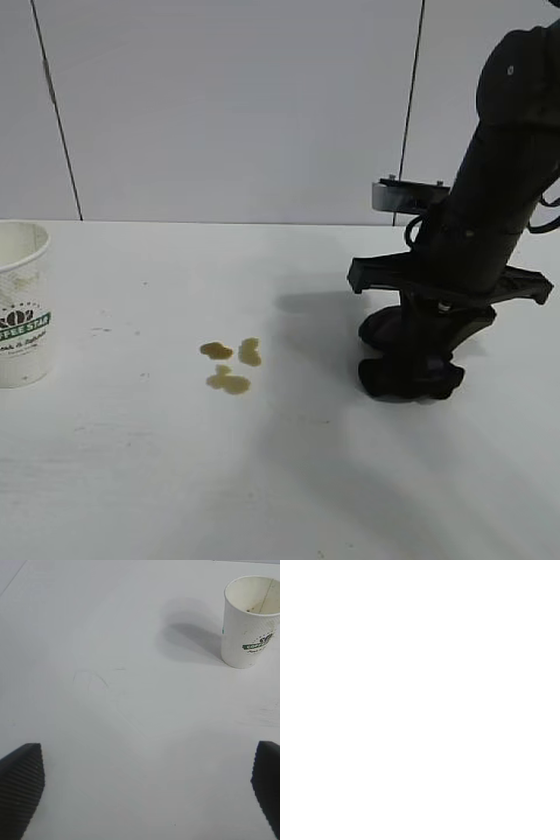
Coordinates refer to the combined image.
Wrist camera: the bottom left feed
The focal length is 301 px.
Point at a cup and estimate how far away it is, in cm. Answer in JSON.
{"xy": [258, 621], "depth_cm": 36.7}
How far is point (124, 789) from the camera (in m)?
0.360
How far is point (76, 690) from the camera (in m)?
0.448
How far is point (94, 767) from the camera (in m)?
0.377
